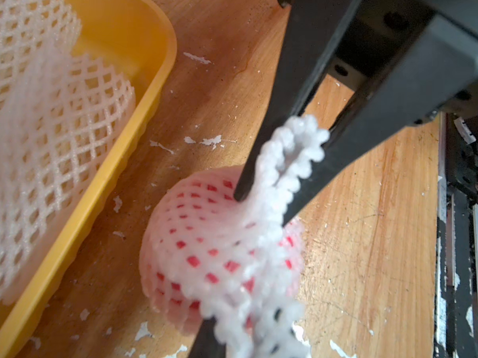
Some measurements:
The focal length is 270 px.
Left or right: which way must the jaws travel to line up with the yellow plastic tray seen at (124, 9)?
left

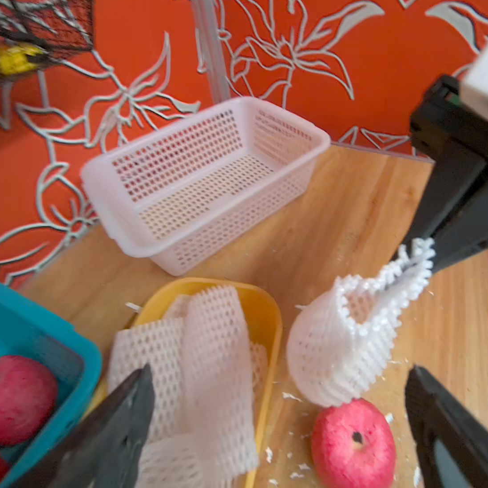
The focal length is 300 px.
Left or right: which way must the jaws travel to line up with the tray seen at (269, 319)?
left

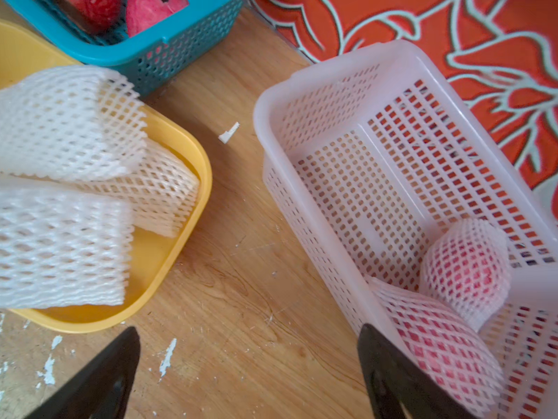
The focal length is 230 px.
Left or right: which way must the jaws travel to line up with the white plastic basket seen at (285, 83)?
right

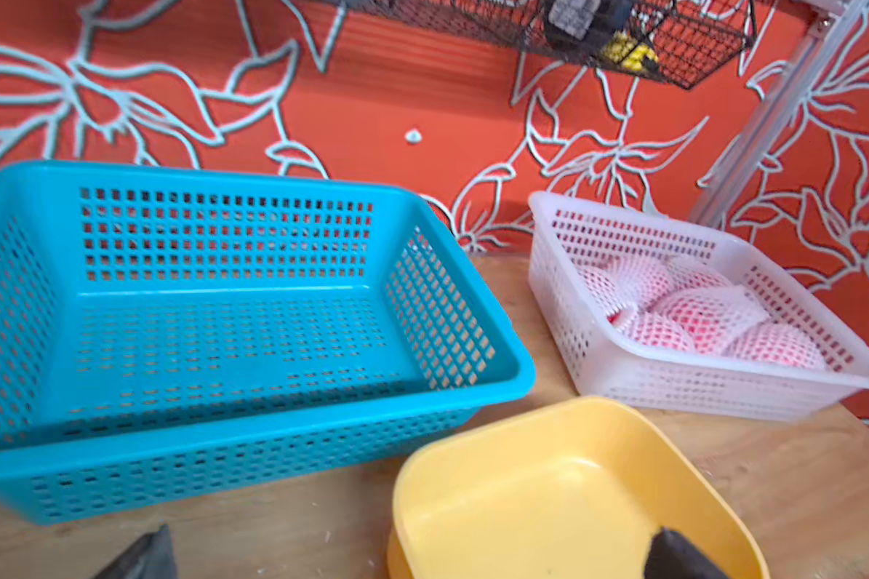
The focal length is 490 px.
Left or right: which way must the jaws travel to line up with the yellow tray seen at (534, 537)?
right

